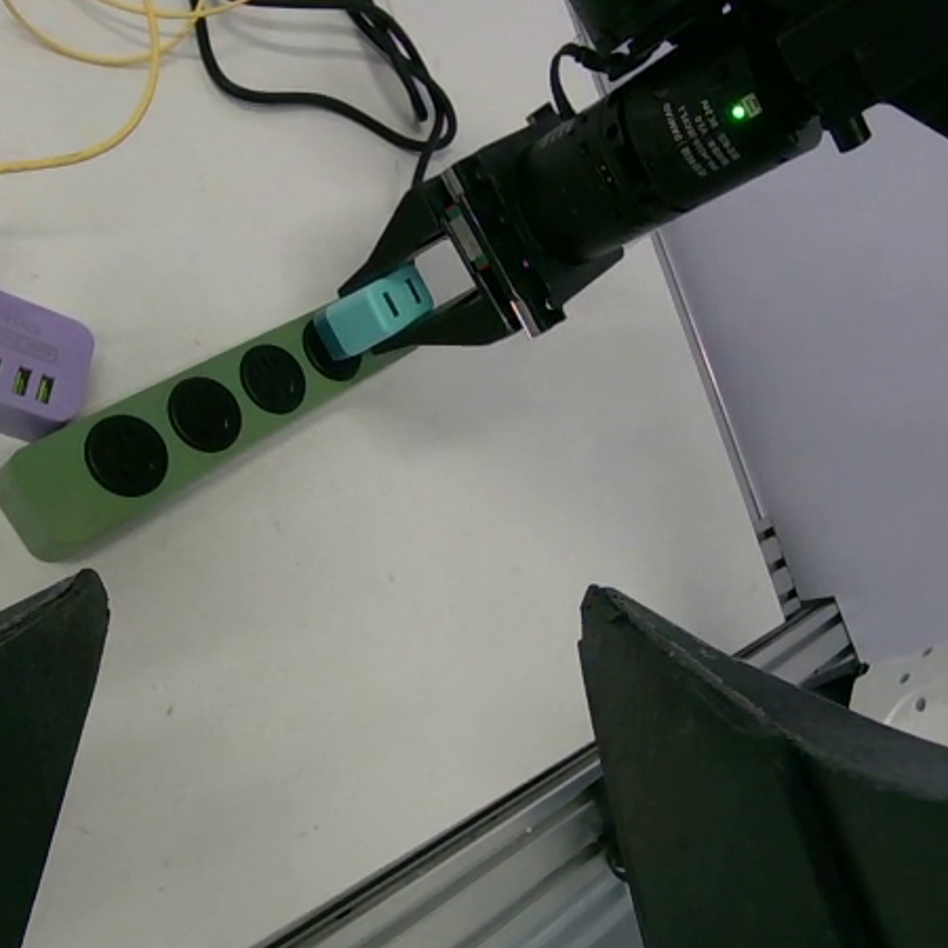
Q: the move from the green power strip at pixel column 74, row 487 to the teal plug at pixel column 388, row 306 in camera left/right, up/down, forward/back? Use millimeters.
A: 131 mm right, 86 mm up, 48 mm forward
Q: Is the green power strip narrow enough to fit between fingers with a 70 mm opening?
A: yes
